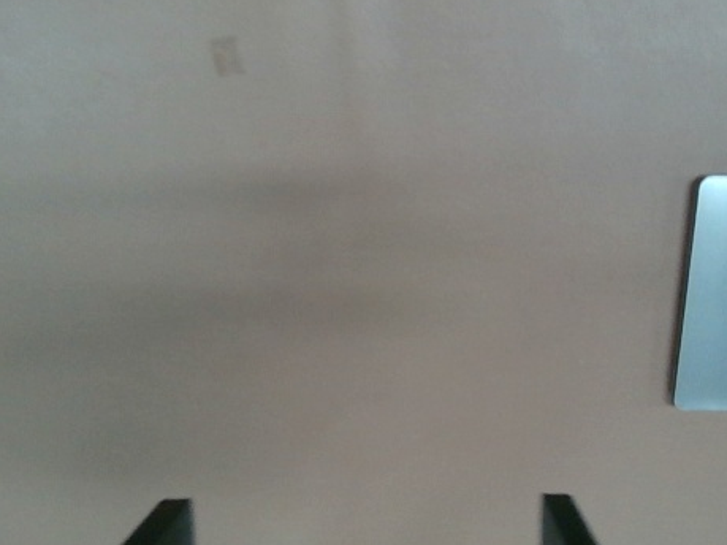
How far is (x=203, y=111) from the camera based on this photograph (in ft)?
1.69

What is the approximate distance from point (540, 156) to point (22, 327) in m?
0.49

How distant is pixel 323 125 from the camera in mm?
505

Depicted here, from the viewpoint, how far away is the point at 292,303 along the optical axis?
0.55 meters

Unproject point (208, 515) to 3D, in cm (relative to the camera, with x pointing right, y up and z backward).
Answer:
(-15.7, -24.7, -63.1)

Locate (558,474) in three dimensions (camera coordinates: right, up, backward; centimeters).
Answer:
(18.6, -19.3, -57.0)

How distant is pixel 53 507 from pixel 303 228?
0.41 m

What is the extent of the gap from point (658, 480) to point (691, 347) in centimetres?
14.0

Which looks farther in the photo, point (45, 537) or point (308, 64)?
point (45, 537)

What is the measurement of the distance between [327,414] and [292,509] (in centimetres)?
11.6

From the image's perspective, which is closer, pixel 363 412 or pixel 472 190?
pixel 472 190

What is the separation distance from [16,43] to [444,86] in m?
0.35

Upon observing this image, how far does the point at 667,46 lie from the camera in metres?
0.45

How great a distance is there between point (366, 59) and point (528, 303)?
24.3 centimetres

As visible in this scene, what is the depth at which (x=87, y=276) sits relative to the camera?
0.57 m

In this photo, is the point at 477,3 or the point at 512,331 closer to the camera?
the point at 477,3

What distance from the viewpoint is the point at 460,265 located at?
0.52m

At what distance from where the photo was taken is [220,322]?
568 mm

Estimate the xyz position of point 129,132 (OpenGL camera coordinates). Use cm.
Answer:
(-19.5, 11.7, -52.7)

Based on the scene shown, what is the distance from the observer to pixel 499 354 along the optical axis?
0.54 metres

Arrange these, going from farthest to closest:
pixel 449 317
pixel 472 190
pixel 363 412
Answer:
pixel 363 412 → pixel 449 317 → pixel 472 190

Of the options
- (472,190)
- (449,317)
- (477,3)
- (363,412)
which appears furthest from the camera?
(363,412)

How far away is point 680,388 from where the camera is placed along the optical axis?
52.5 cm
